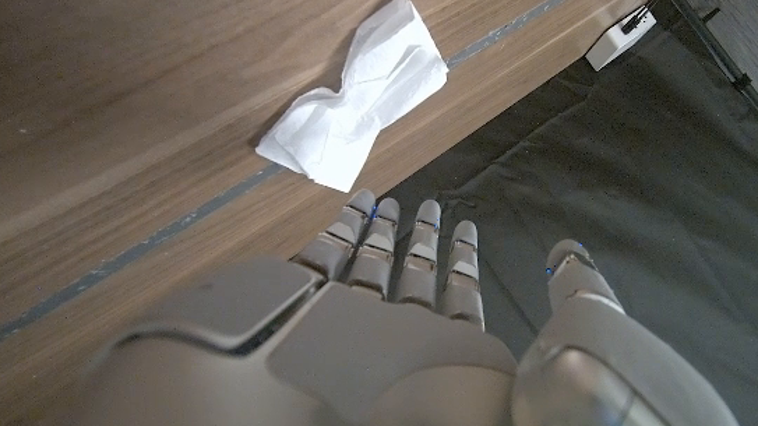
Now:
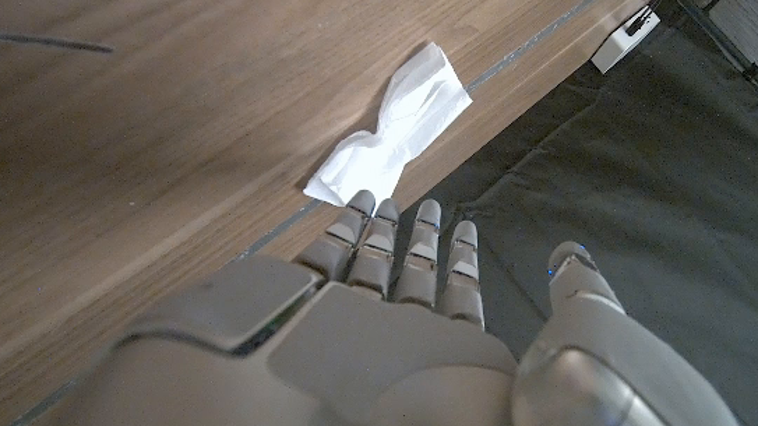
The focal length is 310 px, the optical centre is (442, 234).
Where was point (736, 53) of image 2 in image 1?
[728, 63]
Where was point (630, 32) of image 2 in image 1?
[625, 30]
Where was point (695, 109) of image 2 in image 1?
[685, 115]
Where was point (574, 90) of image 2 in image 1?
[566, 85]
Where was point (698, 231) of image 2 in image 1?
[679, 236]
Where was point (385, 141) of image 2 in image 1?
[349, 103]
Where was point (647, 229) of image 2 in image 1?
[629, 231]
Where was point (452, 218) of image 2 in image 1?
hidden
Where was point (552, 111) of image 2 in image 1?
[542, 104]
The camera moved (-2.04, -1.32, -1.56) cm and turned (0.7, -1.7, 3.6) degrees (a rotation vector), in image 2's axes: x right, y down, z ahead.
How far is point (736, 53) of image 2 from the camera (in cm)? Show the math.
Same point in image 1: (728, 63)
Lens distortion: small, but non-square pixels can throw off triangulation
Depth: about 72.7 cm
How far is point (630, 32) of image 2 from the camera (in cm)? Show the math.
Same point in image 1: (625, 30)
Lens distortion: small, but non-square pixels can throw off triangulation
Depth: about 65.2 cm
